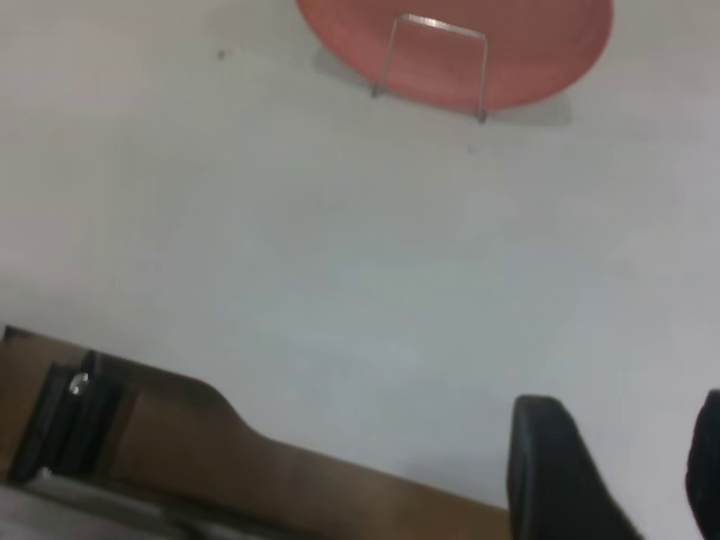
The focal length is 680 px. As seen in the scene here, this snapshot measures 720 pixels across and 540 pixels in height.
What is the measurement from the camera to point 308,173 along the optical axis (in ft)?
1.711

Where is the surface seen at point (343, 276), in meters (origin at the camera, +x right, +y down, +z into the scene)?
(-0.008, 0.000, 0.503)

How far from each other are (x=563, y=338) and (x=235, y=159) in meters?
0.277

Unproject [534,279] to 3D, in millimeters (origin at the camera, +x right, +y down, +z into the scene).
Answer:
(131, 3, 498)

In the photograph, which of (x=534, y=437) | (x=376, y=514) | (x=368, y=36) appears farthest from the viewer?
(x=368, y=36)

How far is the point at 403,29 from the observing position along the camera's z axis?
0.517 meters

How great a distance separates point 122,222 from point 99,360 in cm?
10.4

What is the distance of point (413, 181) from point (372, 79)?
8.5 cm

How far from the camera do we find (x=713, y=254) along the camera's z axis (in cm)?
49.7

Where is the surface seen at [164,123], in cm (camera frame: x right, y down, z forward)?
(-14.7, -11.9, 53.4)

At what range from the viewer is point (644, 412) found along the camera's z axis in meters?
0.474

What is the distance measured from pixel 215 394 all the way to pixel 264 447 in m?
0.051

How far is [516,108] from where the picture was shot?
52.6cm

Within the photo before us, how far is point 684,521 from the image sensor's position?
457 millimetres

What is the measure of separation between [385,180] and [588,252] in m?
0.158

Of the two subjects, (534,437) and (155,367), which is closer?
(534,437)

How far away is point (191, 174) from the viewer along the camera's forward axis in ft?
1.721

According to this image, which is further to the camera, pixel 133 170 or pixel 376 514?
pixel 133 170

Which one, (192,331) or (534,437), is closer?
(534,437)

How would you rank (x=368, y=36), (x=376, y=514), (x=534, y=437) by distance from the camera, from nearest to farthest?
(x=534, y=437)
(x=376, y=514)
(x=368, y=36)

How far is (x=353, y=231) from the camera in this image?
510 millimetres

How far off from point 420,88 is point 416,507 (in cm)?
30.8

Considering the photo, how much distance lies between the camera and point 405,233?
1.668ft
